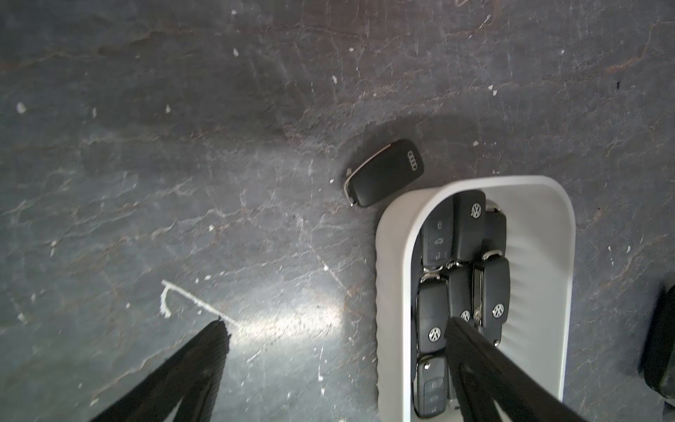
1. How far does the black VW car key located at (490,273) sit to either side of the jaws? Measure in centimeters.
Right 14.3 centimeters.
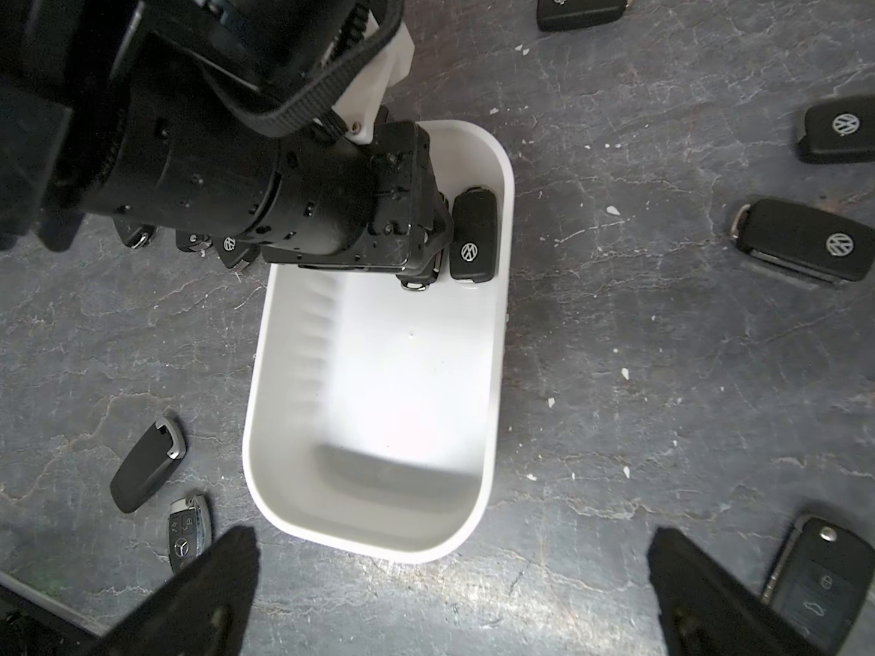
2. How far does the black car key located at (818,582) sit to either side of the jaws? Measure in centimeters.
Right 18.2 centimeters.
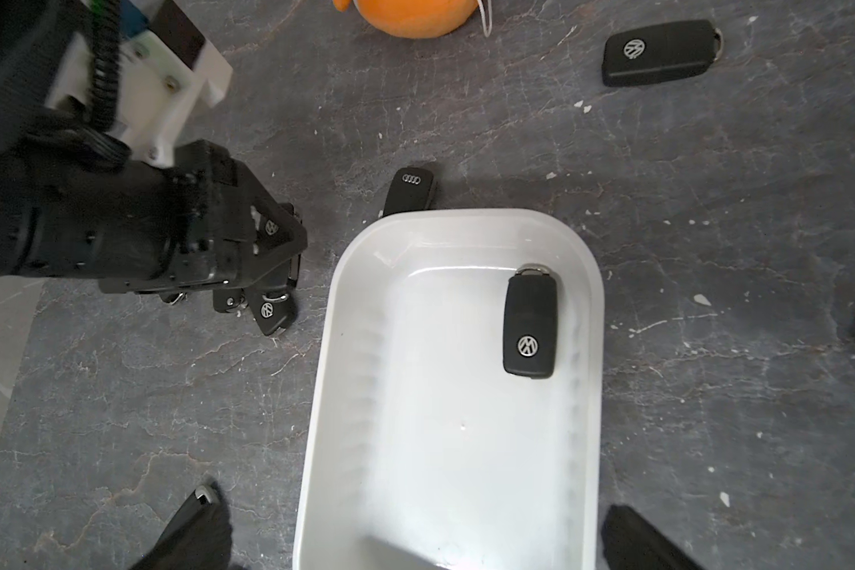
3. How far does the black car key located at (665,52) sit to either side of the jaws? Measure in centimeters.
Right 15.8 centimeters.
